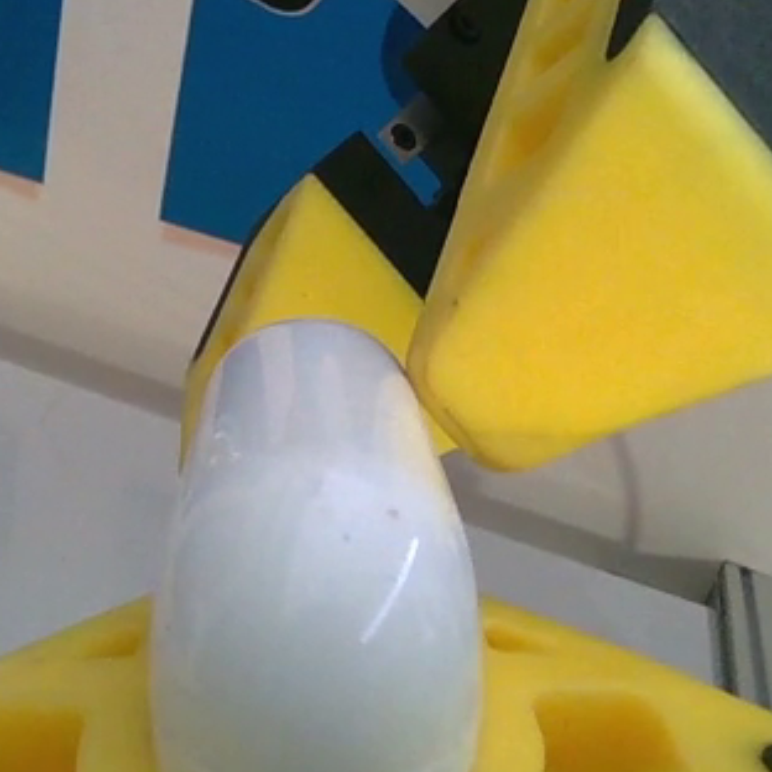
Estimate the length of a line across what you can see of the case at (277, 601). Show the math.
Physical size: about 2.0 cm
Edges: (157, 601), (476, 601)
Size in pixels = 476 - 157 = 319 px
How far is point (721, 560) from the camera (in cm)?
71.9
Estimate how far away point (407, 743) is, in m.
0.056
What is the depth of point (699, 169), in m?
0.081
